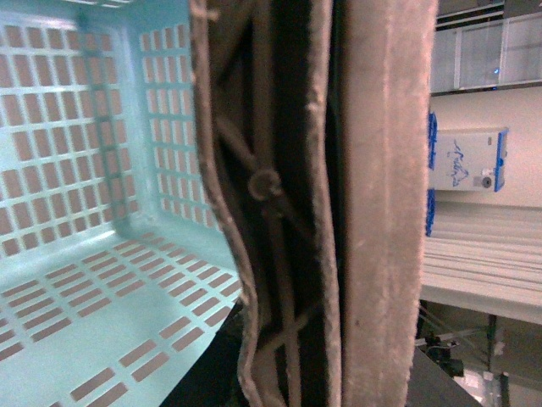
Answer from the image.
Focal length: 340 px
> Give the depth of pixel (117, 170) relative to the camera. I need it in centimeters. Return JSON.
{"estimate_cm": 32.5}
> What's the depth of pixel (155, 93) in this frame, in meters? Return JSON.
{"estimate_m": 0.306}
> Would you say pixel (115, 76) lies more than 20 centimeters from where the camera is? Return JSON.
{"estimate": true}
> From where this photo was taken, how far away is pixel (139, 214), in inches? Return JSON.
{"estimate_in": 13.8}
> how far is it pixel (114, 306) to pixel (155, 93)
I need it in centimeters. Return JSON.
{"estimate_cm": 18.7}
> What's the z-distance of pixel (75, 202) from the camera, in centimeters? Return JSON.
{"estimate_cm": 30.5}
